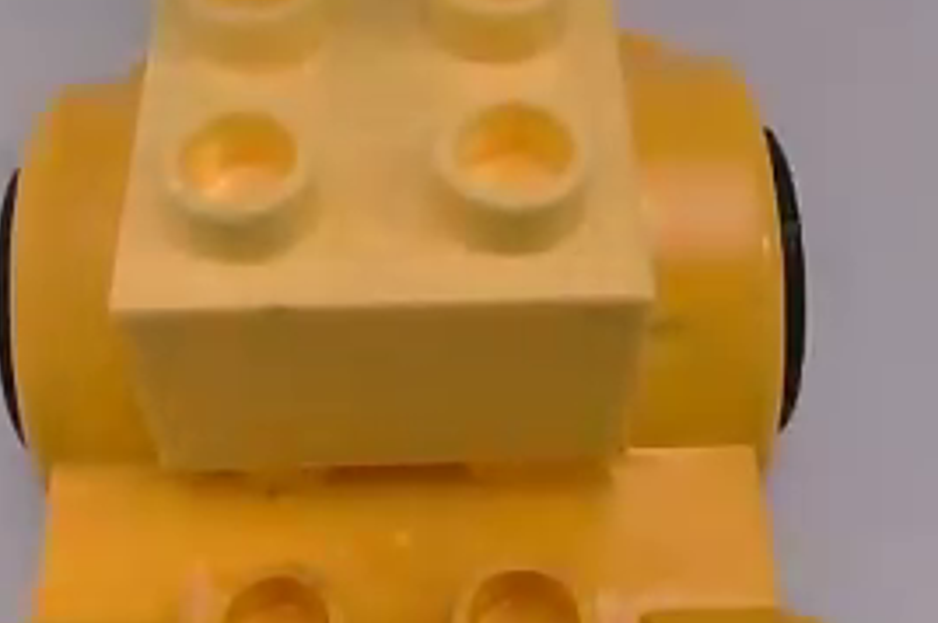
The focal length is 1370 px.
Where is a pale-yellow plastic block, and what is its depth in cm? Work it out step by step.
Position in the image: (379, 260)
Edge pixels: (124, 203), (638, 186)
Apparent span = √((638 - 124)² + (203 - 186)²) = 514 px
Actual span ≈ 3.2 cm
Depth = focal length × actual span / apparent span = 1370 × 3.2 / 514 = 8.5 cm
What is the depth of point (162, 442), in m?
0.092
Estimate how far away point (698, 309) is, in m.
0.097
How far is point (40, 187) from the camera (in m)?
0.101
